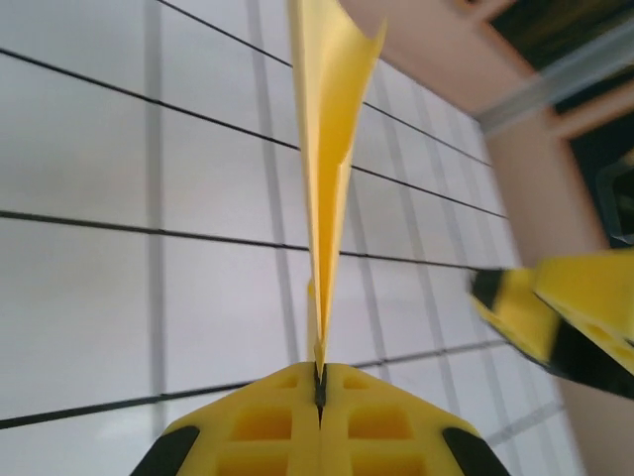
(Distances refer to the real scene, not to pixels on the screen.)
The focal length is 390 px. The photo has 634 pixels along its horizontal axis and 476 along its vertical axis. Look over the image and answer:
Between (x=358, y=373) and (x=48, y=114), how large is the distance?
0.794 feet

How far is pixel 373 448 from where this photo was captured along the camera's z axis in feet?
0.191

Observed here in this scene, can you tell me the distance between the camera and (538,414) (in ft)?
1.720

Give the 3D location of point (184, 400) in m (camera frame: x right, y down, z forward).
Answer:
(-0.076, 0.093, 0.227)

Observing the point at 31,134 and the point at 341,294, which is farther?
the point at 341,294

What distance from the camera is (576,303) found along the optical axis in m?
0.148

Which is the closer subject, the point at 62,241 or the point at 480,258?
the point at 62,241

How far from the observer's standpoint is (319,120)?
9.2 centimetres

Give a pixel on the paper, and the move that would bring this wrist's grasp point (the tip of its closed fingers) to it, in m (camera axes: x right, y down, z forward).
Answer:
[332, 149], offset (0.003, -0.056, -0.001)

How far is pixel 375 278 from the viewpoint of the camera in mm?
383

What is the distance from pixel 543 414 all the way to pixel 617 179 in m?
0.437

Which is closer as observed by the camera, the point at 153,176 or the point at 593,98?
the point at 153,176

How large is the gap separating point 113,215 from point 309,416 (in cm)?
21.1

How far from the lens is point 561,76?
0.678 metres

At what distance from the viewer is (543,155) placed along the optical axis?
0.703m

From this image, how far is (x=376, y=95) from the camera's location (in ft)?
1.660

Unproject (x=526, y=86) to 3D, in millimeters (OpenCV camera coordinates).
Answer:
(389, -282, 714)

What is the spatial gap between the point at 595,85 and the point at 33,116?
0.806 m
